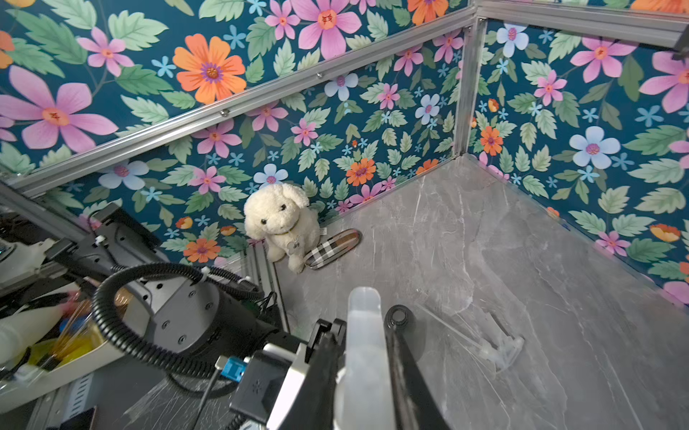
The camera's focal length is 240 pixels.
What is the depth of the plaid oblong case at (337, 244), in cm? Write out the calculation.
Real span ≈ 17.0 cm
Edges: (305, 265), (359, 231)
Span in pixels = √((359 − 305)² + (265 − 231)²) = 64 px
Distance from the camera = focal length × real span / span in pixels = 240 × 17.0 / 64 = 63.8 cm
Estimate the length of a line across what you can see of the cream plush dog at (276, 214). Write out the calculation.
Real span ≈ 20.9 cm
Edges: (257, 191), (309, 252)
Span in pixels = √((309 − 257)² + (252 − 191)²) = 80 px
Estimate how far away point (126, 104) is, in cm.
43.2
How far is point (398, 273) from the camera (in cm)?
60.7
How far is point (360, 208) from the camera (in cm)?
76.8
